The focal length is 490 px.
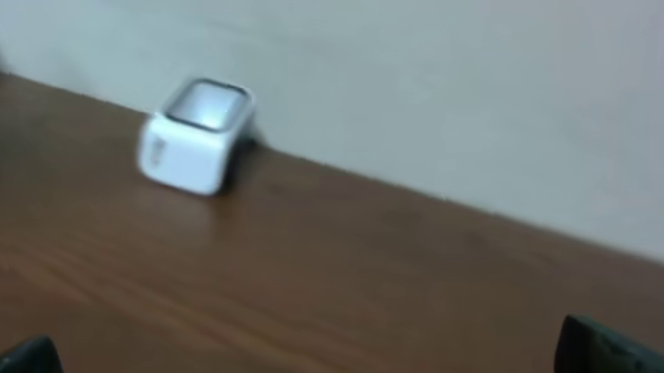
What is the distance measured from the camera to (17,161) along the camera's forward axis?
1.546ft

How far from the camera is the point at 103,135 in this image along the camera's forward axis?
0.568 m

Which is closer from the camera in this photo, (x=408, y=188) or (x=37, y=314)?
(x=37, y=314)

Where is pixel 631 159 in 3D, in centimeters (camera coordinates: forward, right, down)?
(57.1, 33.3, -3.0)

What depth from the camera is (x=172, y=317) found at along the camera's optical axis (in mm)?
341

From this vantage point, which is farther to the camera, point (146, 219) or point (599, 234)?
point (599, 234)

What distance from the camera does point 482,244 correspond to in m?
0.551

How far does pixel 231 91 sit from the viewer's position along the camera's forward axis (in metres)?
0.543

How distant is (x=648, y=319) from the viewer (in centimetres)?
49.6

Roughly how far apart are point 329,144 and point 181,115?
0.204 meters

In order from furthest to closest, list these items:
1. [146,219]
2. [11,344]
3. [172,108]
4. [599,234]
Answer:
[599,234]
[172,108]
[146,219]
[11,344]

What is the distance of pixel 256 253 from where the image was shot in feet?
1.425

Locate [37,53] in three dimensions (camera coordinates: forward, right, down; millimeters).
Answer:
(665, -418, -188)

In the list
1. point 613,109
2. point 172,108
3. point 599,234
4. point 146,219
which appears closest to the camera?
point 146,219

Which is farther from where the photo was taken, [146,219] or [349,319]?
[146,219]

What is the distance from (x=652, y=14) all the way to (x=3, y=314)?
24.76 inches

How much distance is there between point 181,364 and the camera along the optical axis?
1.007 feet

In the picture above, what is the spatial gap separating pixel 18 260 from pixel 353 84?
1.312ft

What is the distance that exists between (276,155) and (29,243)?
12.77 inches

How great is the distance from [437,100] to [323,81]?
0.450ft

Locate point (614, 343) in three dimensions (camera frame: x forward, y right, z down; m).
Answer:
(0.082, 0.046, 0.025)

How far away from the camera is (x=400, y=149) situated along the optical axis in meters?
0.618

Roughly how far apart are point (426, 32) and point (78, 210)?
16.04 inches
